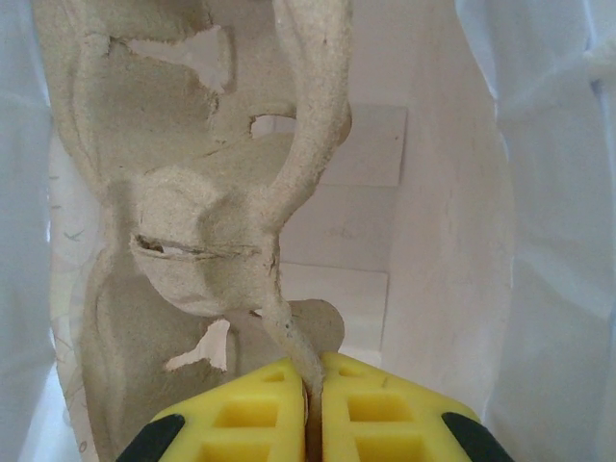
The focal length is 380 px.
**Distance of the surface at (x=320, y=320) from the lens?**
Roughly 10.6 cm.

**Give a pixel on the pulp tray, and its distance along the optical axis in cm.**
(x=192, y=220), 8.7 cm

